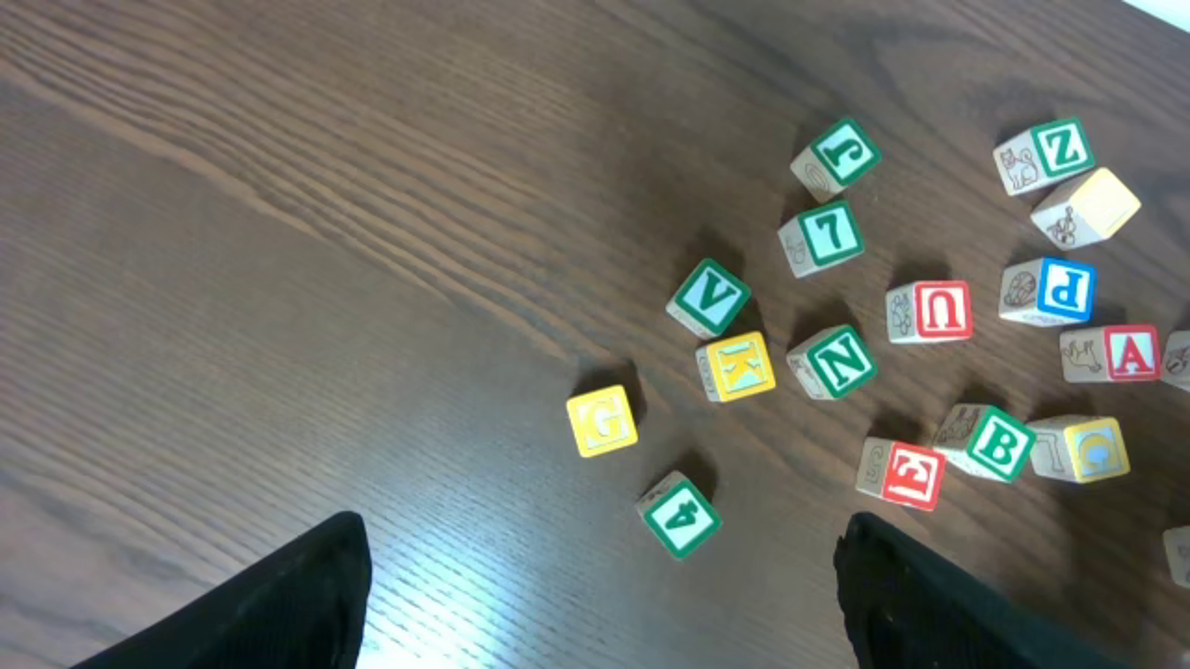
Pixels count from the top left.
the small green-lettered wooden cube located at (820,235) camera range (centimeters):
31.7
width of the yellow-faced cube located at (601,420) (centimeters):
3.1
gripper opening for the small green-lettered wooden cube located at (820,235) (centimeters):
3.9
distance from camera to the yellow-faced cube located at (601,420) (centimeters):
30.3
